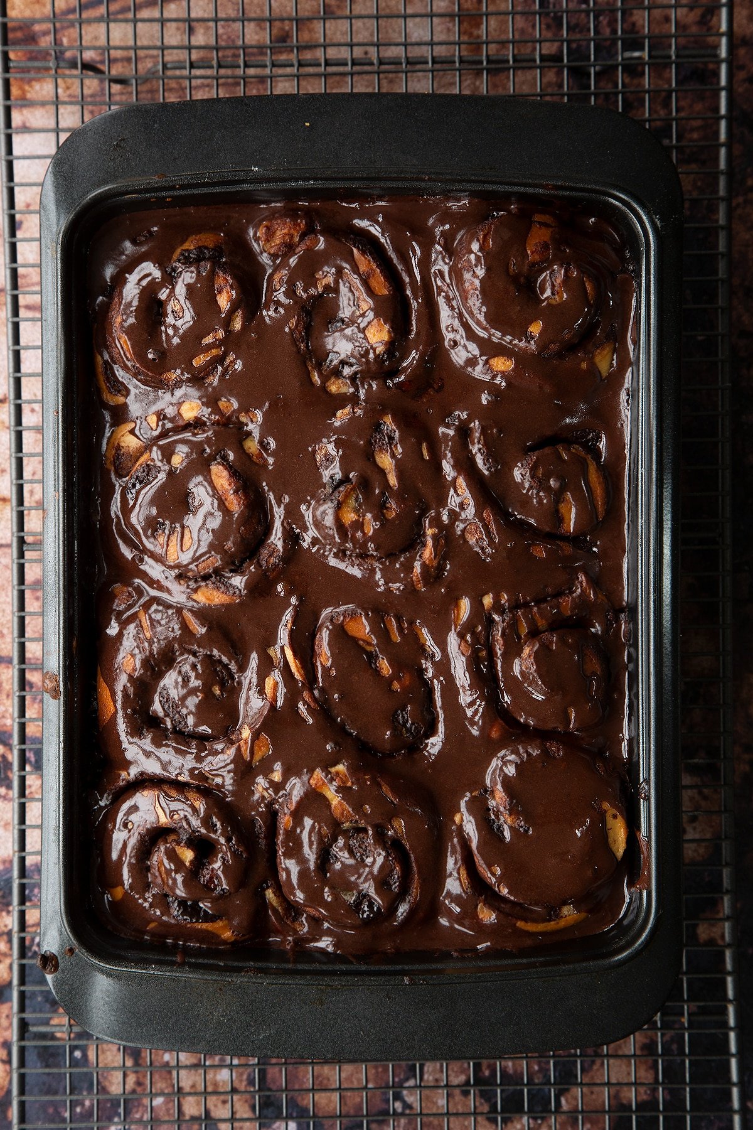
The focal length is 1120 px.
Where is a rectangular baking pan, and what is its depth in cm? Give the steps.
Position in the image: (310, 983)
Opposite edges: (358, 95), (365, 1058)
Apparent size = sqrt((365 - 358)**2 + (1058 - 95)**2) = 963 px
Physical size ~ 37.0 cm
Depth = focal length * physical size / apparent size = 1120 * 37.0 / 963 = 43.0 cm
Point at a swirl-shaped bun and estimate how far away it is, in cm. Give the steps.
Position in the image: (176, 692)
Opposite edges: (131, 590), (213, 780)
Apparent size = sqrt((213 - 131)**2 + (780 - 590)**2) = 207 px
Physical size ~ 8.2 cm
Depth = focal length * physical size / apparent size = 1120 * 8.2 / 207 = 44.4 cm
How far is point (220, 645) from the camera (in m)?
0.45
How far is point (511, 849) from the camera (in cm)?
43.9
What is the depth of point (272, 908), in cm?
44.8
